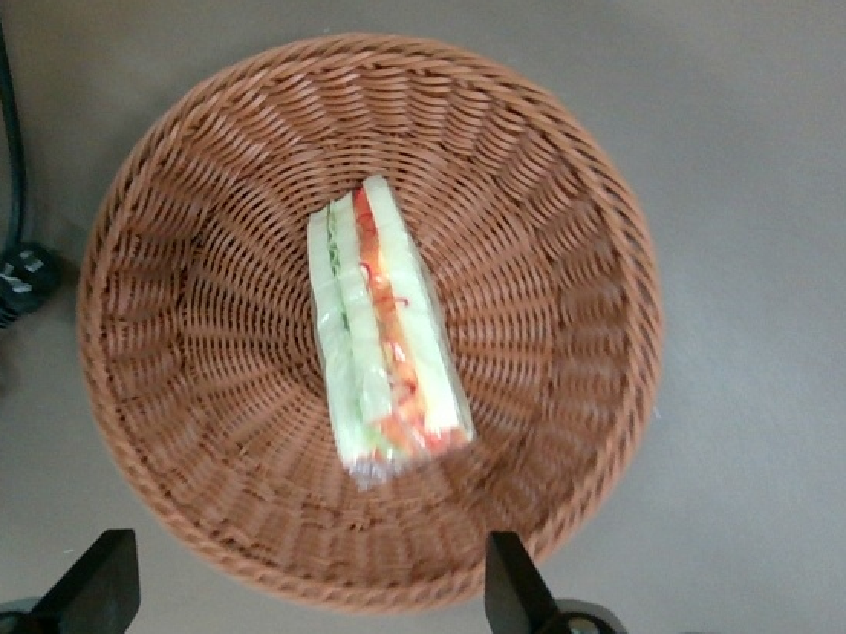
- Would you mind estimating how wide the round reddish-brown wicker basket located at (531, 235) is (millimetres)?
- About 289 mm.
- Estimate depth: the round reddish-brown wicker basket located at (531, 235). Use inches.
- Its depth is about 12.5 in.
